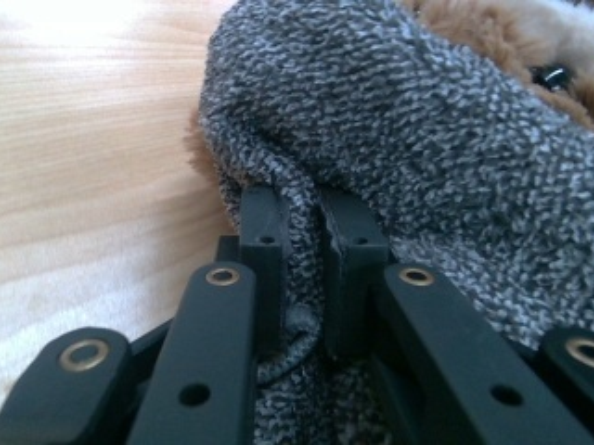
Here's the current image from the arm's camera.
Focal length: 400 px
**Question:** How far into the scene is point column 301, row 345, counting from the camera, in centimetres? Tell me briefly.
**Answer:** 9.5 cm or so.

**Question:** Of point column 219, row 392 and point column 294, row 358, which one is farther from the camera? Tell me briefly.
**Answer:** Point column 294, row 358, by depth.

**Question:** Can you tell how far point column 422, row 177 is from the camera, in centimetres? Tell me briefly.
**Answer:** Looks like 9.9 cm.

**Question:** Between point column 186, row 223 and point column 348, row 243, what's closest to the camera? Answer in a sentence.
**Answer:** Point column 348, row 243 is closer.

